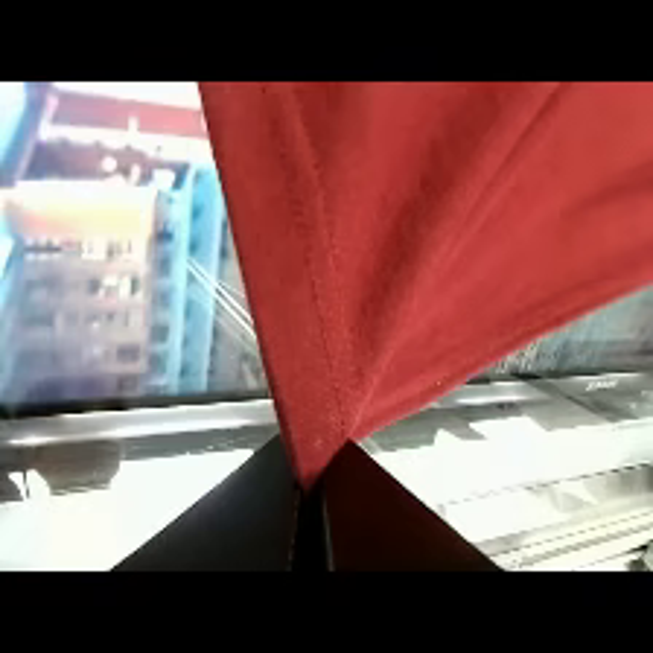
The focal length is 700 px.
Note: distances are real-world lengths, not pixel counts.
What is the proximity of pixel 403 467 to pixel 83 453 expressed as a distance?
0.164 metres

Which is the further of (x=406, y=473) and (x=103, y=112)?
(x=406, y=473)

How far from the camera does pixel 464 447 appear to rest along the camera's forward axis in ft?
1.217

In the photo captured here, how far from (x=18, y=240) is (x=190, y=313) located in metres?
0.066

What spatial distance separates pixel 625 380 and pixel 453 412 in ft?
0.432

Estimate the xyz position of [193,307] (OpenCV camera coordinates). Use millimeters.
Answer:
(-40, -11, 254)

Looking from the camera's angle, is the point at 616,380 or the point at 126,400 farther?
the point at 616,380

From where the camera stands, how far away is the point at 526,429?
0.390m

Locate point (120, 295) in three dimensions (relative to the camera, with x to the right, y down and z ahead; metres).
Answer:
(-0.062, -0.014, 0.237)

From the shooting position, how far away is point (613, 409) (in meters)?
0.423

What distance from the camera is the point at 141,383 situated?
0.840 ft

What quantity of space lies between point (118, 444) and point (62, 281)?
0.070 metres

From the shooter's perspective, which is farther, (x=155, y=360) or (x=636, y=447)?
(x=636, y=447)

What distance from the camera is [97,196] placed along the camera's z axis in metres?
0.217

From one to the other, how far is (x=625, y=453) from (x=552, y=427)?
8.4 cm

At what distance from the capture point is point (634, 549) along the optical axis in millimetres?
511

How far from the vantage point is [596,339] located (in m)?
0.390

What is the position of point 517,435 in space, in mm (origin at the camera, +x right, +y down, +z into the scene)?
(118, 54, 388)

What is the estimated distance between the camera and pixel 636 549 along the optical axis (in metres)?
0.513

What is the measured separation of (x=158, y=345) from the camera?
9.97 inches

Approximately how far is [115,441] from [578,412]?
273 millimetres
